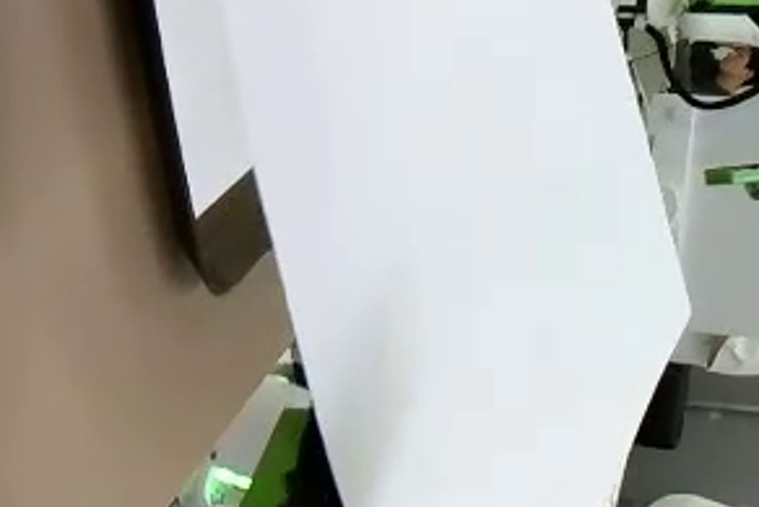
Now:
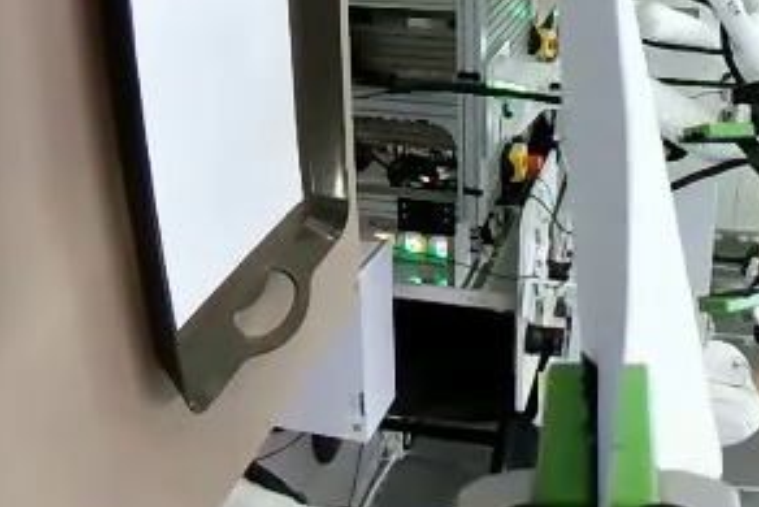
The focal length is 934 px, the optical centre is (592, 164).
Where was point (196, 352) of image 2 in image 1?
[219, 238]
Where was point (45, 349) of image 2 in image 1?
[57, 225]
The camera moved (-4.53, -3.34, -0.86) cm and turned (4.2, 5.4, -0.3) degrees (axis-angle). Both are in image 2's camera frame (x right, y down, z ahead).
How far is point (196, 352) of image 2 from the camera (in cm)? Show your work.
In image 1: (219, 238)
Lens distortion: too large to triangulate
Depth ≈ 58.0 cm
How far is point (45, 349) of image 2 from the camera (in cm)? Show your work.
In image 1: (57, 225)
Lens distortion: too large to triangulate
Depth ≈ 43.1 cm
